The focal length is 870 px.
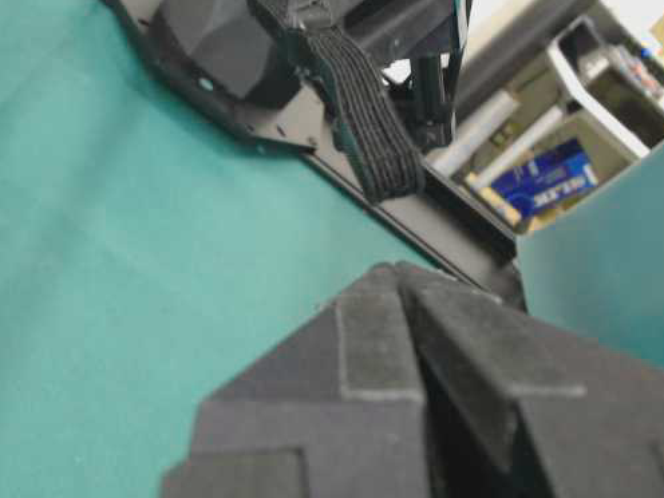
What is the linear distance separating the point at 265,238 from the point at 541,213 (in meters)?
2.649

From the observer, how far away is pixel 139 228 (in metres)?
0.468

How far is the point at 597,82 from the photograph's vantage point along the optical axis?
8.669ft

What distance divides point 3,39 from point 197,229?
15.5cm

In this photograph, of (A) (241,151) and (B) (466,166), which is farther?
(B) (466,166)

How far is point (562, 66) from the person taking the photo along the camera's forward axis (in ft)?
8.837

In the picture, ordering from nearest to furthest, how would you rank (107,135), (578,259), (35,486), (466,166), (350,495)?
(350,495)
(35,486)
(107,135)
(578,259)
(466,166)

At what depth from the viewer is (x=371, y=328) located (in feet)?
0.348

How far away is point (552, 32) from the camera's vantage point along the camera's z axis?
2.910 meters

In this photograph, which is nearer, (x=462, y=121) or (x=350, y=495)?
(x=350, y=495)

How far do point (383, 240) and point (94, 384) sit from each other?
1.191 ft

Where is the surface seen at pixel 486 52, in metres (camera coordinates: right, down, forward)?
(0.521, -0.662, 2.984)

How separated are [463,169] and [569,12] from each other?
0.741 metres

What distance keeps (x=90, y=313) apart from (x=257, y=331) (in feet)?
0.378

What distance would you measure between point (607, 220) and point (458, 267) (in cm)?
17.6

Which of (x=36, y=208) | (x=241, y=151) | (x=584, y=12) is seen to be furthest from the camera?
(x=584, y=12)

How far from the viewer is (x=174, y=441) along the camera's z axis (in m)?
0.382

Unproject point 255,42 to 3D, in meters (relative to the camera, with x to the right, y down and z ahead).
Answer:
(-0.054, -0.146, 0.617)

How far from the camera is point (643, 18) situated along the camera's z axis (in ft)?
10.486

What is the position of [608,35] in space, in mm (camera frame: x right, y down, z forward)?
(924, -715, 2974)

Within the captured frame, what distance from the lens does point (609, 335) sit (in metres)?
0.735

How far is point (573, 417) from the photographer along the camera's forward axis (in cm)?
7.9

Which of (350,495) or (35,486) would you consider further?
(35,486)
